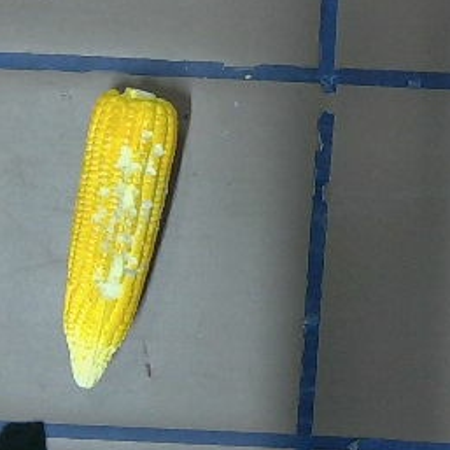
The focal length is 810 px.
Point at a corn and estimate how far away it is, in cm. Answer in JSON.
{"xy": [133, 126], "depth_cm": 45.3}
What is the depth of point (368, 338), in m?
0.514
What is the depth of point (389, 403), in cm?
52.1
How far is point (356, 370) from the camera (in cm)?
51.8
